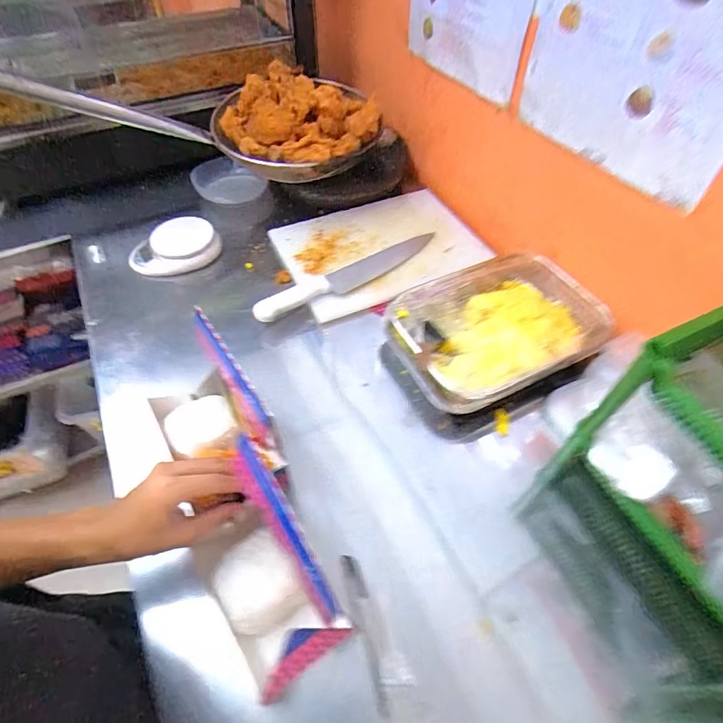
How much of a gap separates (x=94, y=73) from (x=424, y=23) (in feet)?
2.237

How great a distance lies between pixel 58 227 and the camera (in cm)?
91.0

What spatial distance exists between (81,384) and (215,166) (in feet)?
2.133

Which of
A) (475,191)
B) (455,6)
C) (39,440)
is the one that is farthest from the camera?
(39,440)

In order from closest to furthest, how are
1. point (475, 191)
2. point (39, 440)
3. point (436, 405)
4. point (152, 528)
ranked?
1. point (152, 528)
2. point (436, 405)
3. point (475, 191)
4. point (39, 440)

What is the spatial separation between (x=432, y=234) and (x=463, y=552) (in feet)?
2.959

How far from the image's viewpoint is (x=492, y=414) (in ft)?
2.034

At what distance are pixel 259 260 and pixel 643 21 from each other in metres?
0.612

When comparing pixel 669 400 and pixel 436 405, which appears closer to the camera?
pixel 669 400

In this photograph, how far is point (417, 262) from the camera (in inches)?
29.68

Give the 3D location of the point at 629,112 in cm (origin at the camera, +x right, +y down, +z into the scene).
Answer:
(30.9, -28.7, 50.2)

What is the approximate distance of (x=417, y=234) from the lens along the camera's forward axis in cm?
80.2

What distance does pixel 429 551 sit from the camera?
50.30 inches

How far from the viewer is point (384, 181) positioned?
852 millimetres

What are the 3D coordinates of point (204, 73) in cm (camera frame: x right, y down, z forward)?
(-33.8, -62.0, 93.6)

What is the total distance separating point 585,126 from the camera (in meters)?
0.551

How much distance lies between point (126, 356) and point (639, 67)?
0.751 m

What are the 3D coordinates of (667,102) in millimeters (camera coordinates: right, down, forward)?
(327, -277, 466)

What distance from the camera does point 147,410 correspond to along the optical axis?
0.651 meters

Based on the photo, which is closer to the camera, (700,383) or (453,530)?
(700,383)

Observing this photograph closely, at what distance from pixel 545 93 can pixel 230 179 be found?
2.095 feet

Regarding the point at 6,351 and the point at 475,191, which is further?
the point at 6,351

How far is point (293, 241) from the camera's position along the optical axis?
2.613 feet
